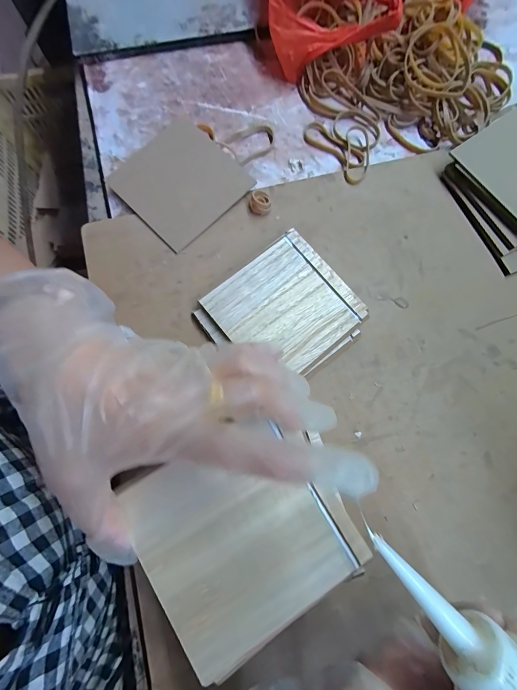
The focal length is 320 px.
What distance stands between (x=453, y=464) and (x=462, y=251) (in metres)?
0.20

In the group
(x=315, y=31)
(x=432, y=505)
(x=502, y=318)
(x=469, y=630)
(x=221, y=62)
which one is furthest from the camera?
(x=221, y=62)

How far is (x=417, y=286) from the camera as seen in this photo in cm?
30.5

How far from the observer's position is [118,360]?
162mm

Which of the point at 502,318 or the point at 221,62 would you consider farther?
the point at 221,62

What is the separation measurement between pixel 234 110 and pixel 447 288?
29.3cm

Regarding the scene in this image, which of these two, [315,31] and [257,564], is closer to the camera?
[257,564]

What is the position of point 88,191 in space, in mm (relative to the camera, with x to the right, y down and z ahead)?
(-180, -163, 336)

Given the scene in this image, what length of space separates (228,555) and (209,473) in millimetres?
43

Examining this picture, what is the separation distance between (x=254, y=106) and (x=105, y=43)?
0.607 feet

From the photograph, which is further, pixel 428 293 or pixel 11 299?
pixel 428 293

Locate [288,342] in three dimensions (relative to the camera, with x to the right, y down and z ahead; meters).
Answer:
(0.025, -0.002, 0.270)

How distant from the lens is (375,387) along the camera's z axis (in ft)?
0.92

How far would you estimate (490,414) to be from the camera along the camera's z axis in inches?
10.78

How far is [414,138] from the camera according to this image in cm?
34.9

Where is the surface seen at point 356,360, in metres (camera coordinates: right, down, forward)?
(0.088, 0.014, 0.284)

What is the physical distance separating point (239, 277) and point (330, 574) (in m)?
0.22

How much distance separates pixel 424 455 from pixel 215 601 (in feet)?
0.63

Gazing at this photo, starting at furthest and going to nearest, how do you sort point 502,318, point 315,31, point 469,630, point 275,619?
point 315,31
point 502,318
point 275,619
point 469,630

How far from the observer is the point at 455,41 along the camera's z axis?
0.32m

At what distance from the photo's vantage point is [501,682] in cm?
12.0

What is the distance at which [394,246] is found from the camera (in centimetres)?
31.3

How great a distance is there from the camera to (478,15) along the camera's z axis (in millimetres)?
387
